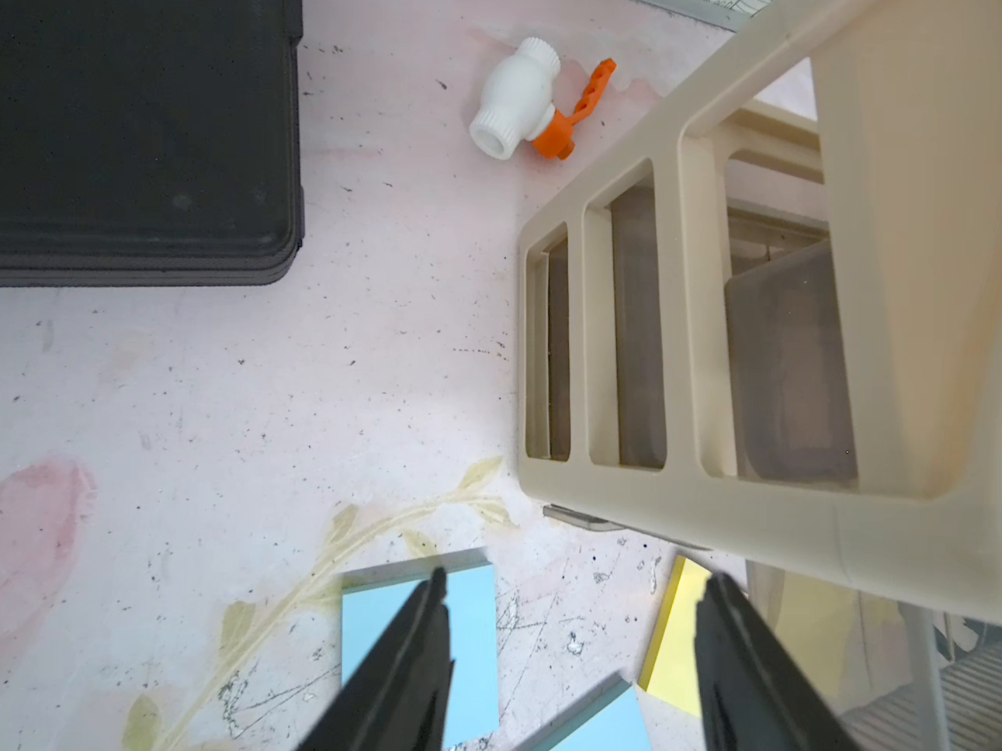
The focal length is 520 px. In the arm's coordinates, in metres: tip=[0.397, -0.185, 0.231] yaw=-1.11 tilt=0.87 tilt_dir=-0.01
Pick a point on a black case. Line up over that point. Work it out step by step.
Black case: at (66, 61)
Where the gripper would land: (384, 517)
Offset right in the image ≈ -0.140 m
Offset up in the image ≈ 0.160 m
Image right, in the arm's axes = (cos(yaw), sin(yaw)) = (cos(-1.11), sin(-1.11)) = (0.445, -0.896)
Image up, in the arm's axes = (-sin(yaw), cos(yaw)) = (0.896, 0.445)
Move = offset right * image right + offset up * image up = -0.140 * (0.445, -0.896) + 0.160 * (0.896, 0.445) = (0.081, 0.197) m
New position = tip + move = (0.397, -0.185) + (0.081, 0.197) = (0.478, 0.012) m
Length of the move = sqrt(0.081^2 + 0.197^2) = 0.213 m
Lined up before moving (within 0.02 m)? 0.213 >= 0.02, so no
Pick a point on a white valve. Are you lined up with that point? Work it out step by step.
White valve: at (518, 100)
Where the gripper would land: (384, 517)
Offset right in the image ≈ 0.050 m
Offset up in the image ≈ 0.227 m
Image right, in the arm's axes = (cos(yaw), sin(yaw)) = (cos(-1.11), sin(-1.11)) = (0.445, -0.896)
Image up, in the arm's axes = (-sin(yaw), cos(yaw)) = (0.896, 0.445)
Move = offset right * image right + offset up * image up = 0.050 * (0.445, -0.896) + 0.227 * (0.896, 0.445) = (0.226, 0.056) m
New position = tip + move = (0.397, -0.185) + (0.226, 0.056) = (0.623, -0.129) m
Length of the move = sqrt(0.226^2 + 0.056^2) = 0.233 m
Lined up (within 0.02 m)? 0.233 >= 0.02, so no
